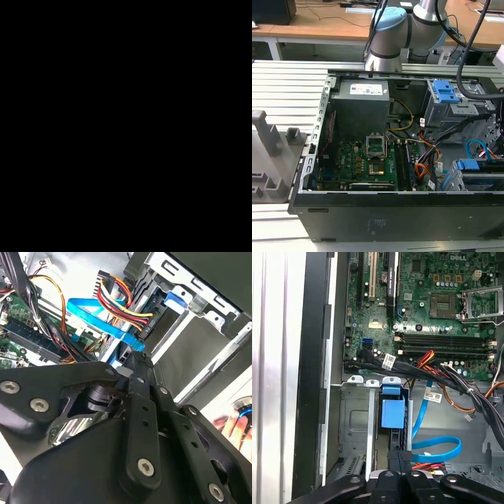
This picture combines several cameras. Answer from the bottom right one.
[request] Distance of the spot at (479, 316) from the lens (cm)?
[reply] about 32.0 centimeters
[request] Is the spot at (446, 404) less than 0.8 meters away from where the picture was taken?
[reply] yep
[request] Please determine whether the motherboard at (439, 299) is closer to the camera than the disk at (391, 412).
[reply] nope
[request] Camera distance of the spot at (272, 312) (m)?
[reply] about 0.369 meters
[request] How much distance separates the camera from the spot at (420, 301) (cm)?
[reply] about 34.2 centimeters
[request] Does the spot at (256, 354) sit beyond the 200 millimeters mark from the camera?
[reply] yep
